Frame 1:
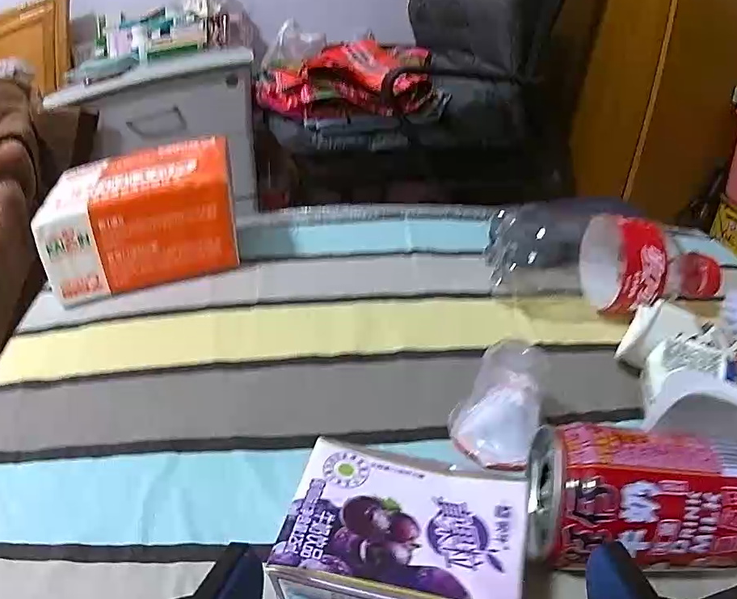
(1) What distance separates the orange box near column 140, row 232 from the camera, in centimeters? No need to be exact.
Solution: 28
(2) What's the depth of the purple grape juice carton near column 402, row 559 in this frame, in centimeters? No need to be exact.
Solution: 12
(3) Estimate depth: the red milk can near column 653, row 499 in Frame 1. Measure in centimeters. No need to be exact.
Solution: 12
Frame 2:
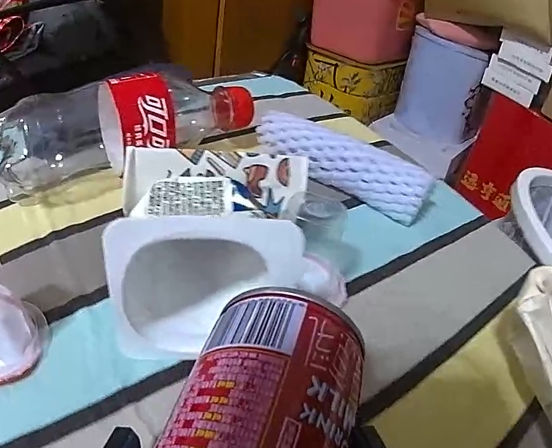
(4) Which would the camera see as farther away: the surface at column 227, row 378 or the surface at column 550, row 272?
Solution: surface at column 550, row 272
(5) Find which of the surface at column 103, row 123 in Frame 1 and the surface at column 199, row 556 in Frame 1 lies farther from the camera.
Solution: surface at column 103, row 123 in Frame 1
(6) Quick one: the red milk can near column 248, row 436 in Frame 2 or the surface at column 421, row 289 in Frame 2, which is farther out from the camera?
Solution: surface at column 421, row 289 in Frame 2
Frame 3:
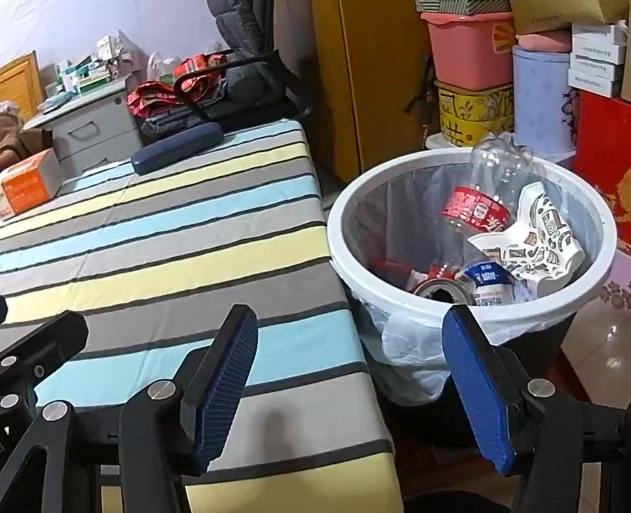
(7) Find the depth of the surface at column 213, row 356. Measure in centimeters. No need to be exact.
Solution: 9
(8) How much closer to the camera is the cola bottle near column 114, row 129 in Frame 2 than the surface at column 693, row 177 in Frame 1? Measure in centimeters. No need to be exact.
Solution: 63
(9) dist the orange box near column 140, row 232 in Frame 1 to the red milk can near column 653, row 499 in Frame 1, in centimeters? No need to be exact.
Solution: 29
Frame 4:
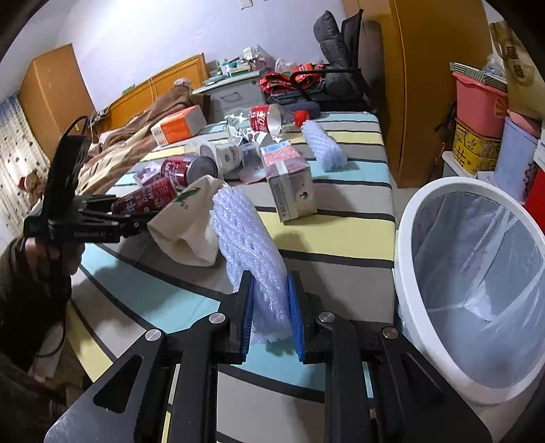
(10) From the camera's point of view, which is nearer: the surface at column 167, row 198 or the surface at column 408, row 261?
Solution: surface at column 408, row 261
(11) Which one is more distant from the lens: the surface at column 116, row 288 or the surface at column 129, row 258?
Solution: surface at column 129, row 258
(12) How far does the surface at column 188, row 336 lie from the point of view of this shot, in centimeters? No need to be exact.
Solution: 6
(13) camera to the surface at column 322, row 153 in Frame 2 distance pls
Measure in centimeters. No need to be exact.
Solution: 24
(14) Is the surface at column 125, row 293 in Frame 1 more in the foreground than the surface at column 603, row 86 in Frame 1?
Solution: yep
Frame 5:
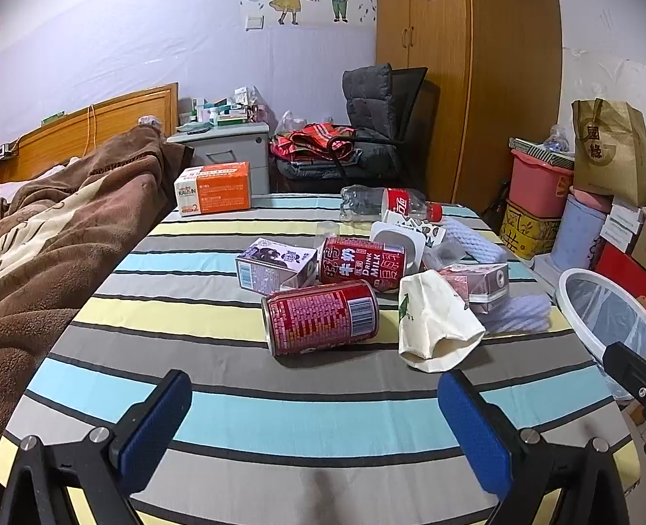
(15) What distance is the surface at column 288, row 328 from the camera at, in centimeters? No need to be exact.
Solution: 20
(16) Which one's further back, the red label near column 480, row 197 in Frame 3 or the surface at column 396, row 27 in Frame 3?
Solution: surface at column 396, row 27 in Frame 3
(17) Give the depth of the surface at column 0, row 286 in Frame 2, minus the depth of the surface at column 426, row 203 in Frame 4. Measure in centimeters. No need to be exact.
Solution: -3
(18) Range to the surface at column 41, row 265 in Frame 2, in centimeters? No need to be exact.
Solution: 18
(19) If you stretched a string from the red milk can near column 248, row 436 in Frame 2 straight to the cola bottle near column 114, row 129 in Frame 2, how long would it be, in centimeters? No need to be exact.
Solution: 18
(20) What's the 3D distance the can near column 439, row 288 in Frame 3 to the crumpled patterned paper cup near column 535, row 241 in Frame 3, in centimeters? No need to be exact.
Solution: 9
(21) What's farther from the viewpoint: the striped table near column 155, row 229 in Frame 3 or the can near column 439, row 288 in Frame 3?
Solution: striped table
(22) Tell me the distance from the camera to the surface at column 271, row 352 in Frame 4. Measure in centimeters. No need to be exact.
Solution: 12
